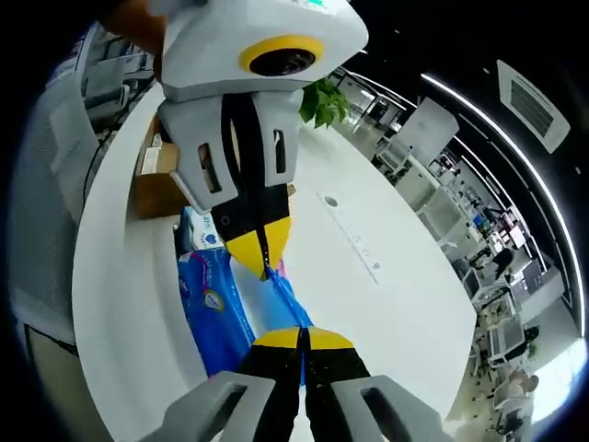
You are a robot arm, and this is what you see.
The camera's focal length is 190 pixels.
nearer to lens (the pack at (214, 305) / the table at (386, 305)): pack
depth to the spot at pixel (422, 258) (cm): 61.0
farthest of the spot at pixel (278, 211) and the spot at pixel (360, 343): spot at pixel (360, 343)
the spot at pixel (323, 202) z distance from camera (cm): 51.0
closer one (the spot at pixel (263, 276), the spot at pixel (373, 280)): spot at pixel (263, 276)
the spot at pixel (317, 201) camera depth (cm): 49.8
